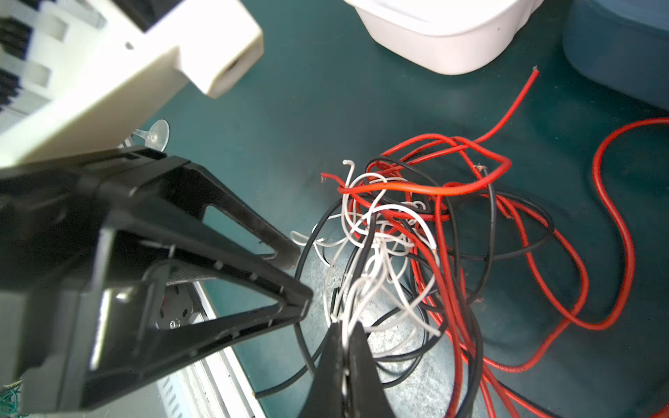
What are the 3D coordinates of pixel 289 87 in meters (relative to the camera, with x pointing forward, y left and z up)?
(0.296, 0.071, 0.135)

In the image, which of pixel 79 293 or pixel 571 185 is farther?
pixel 571 185

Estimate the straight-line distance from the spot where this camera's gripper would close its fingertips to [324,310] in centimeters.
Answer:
12.3

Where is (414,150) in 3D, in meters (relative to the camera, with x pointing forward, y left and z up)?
(0.208, -0.061, 0.042)

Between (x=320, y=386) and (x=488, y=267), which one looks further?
(x=488, y=267)

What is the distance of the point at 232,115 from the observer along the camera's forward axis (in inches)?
13.26

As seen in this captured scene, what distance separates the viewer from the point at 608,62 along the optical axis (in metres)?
0.14

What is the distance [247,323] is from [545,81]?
0.807ft

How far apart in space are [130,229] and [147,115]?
0.172 ft

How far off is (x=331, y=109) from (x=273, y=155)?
0.290 feet

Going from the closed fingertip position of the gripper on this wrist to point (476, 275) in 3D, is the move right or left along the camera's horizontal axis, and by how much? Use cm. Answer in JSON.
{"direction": "right", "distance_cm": 9.8}

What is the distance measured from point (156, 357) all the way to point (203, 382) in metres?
0.26

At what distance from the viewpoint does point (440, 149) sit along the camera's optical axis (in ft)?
0.66

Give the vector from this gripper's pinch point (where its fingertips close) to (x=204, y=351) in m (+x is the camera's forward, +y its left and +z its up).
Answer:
(0.000, 0.056, -0.007)

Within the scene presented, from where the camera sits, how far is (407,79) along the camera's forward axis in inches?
8.91

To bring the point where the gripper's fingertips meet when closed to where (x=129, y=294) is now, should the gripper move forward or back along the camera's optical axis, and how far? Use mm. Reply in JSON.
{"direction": "back", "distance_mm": 20}

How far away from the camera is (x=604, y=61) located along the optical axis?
0.455ft

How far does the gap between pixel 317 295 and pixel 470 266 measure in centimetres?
13.8

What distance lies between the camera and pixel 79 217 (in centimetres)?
7.5

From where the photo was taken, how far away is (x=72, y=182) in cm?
7.5

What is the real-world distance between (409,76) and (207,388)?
1.269 feet

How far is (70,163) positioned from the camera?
0.261 feet

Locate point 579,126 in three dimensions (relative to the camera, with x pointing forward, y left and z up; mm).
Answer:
(163, -162, 49)

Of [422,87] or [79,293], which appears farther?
[422,87]

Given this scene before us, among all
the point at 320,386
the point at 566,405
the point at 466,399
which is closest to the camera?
the point at 320,386

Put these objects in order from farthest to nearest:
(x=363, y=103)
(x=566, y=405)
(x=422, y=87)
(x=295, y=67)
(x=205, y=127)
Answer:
(x=205, y=127) > (x=295, y=67) > (x=363, y=103) > (x=422, y=87) > (x=566, y=405)

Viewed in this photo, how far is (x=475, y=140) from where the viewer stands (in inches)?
7.44
